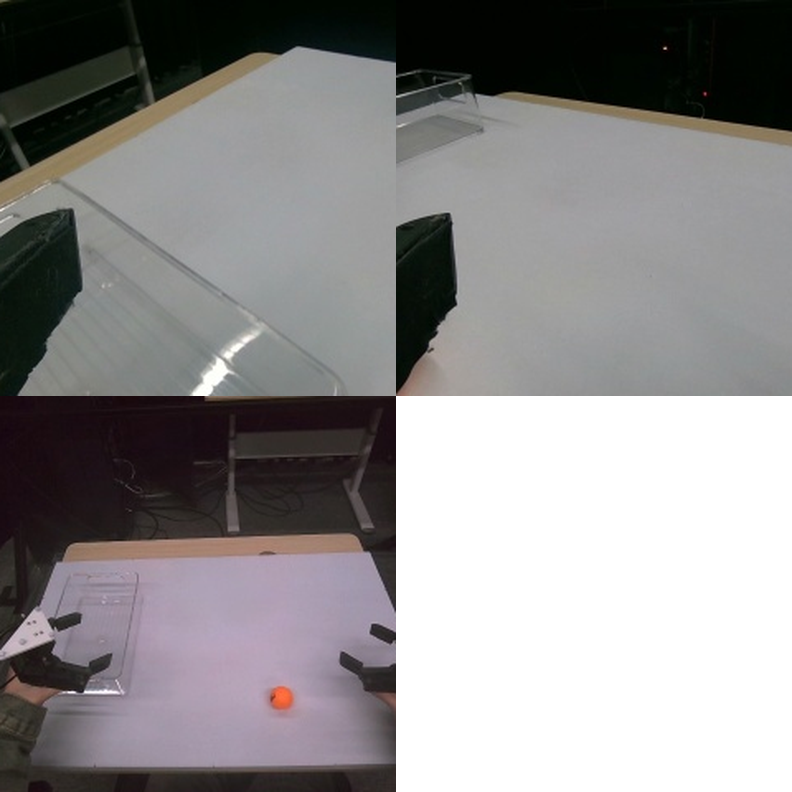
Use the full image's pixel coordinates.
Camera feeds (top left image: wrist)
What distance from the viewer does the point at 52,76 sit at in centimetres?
181.1

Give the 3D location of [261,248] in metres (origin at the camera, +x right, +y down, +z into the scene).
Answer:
(0.055, 0.043, 0.303)

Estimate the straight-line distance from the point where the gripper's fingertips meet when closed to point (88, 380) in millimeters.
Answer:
188

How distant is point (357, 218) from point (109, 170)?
0.926 ft

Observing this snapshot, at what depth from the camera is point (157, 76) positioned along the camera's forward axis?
2.401m

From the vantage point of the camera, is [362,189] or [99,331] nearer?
[99,331]

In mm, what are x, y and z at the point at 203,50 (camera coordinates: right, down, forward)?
(29, -677, 1633)

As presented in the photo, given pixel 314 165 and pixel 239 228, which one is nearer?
pixel 239 228

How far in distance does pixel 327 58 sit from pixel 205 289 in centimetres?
53.3

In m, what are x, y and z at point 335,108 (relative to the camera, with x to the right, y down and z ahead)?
(0.192, -0.125, 0.484)

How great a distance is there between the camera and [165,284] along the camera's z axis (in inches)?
11.30

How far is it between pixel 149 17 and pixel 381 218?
2.231 m

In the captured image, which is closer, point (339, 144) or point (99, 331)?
point (99, 331)

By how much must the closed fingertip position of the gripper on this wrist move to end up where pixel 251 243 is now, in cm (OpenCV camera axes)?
(2.9, 3.3, 19.8)

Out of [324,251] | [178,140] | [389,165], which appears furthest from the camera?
[178,140]

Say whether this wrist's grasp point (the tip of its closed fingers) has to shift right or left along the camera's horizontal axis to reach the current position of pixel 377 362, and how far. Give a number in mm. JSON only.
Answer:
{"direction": "right", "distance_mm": 94}

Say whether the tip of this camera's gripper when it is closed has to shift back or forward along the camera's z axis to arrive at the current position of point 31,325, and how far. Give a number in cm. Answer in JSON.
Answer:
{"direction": "back", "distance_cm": 4.4}

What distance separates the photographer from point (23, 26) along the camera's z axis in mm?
1674

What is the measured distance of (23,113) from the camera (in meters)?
1.797

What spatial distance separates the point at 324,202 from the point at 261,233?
7.3 centimetres

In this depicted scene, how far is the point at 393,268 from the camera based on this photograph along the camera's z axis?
0.874ft

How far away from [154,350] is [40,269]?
0.639 ft

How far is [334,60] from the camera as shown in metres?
0.623

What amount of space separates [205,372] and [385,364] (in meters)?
0.112

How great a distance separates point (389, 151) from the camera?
388mm

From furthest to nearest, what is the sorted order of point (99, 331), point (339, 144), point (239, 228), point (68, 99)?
1. point (68, 99)
2. point (339, 144)
3. point (239, 228)
4. point (99, 331)

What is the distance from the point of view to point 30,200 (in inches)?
15.45
